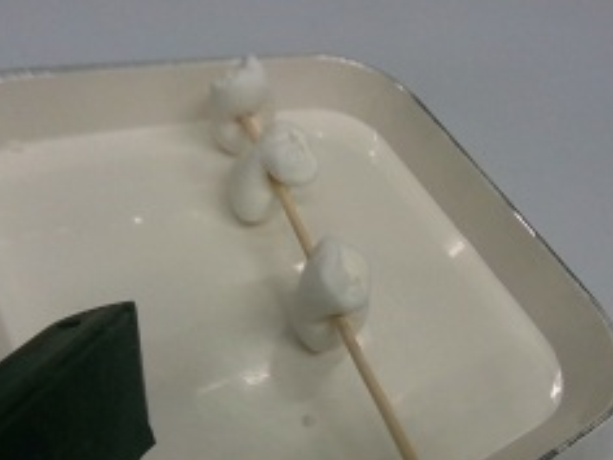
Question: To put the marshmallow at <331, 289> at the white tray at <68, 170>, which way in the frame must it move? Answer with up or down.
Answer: Up.

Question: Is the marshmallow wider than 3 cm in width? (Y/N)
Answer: N.

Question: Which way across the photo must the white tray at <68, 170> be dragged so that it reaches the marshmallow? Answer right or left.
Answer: Right.

